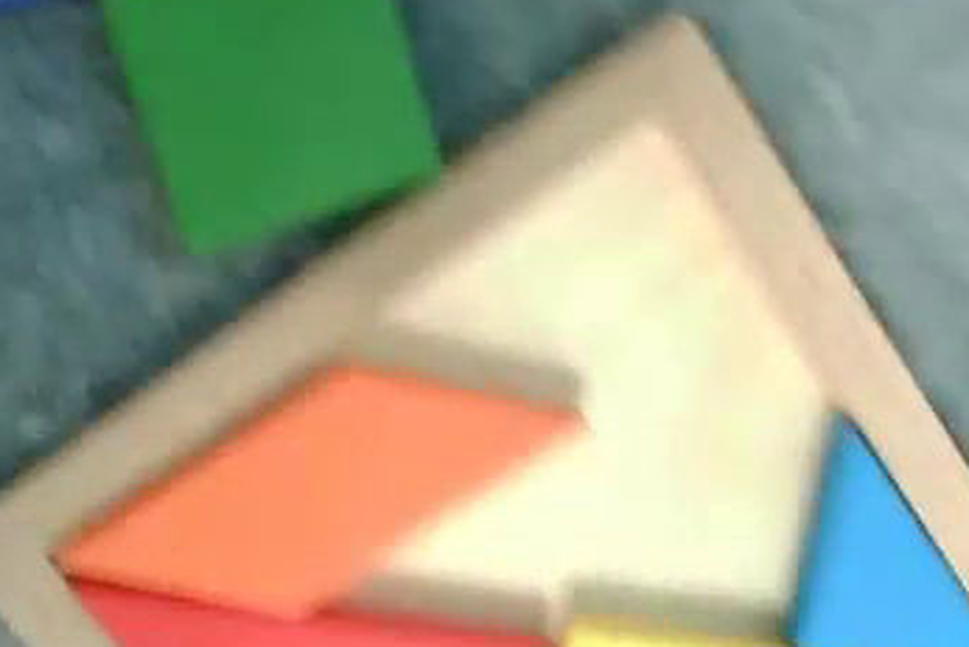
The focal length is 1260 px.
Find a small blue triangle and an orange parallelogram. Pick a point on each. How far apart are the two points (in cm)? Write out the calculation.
Small blue triangle: pixel (880, 586), depth ≈ 18.2 cm
Orange parallelogram: pixel (320, 485), depth ≈ 17.2 cm
Difference across the image ≈ 8.1 cm
Depth difference = 18.2 − 17.2 = 1.0 cm
Straight-line distance = √(difference across the image² + depth difference²) = √(8.1² + 1.0²) = 8.2 cm
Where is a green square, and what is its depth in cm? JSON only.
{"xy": [267, 77], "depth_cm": 16.2}
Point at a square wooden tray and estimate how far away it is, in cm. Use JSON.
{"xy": [315, 281], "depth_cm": 16.7}
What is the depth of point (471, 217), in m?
0.167
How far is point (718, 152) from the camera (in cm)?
17.2
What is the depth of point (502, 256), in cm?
17.4
